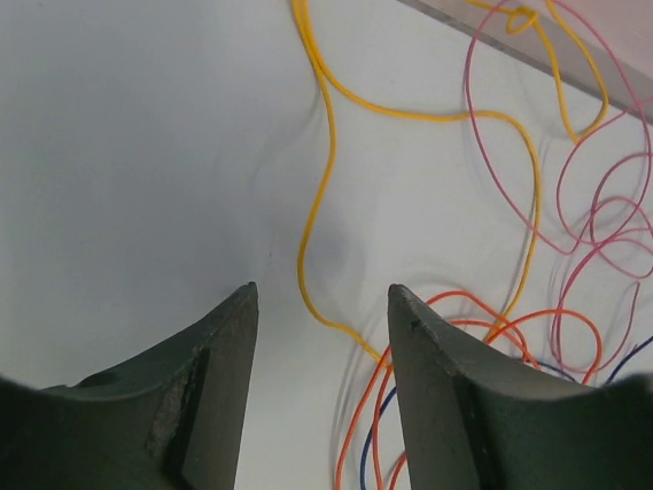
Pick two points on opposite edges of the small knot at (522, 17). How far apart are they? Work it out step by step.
Real span: about 1.3 cm
Edge pixels: (515, 33), (528, 7)
Apparent span = sqrt((528 - 515)^2 + (33 - 7)^2) = 29 px
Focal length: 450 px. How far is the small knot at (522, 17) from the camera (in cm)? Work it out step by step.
Depth = focal length * real span / apparent span = 450 * 1.3 / 29 = 20.2 cm
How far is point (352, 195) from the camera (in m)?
0.170
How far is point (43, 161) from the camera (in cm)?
12.6
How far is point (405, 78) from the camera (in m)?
0.176
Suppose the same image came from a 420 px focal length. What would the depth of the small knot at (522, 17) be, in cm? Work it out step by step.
Depth = focal length * real span / apparent span = 420 * 1.3 / 29 = 18.8 cm
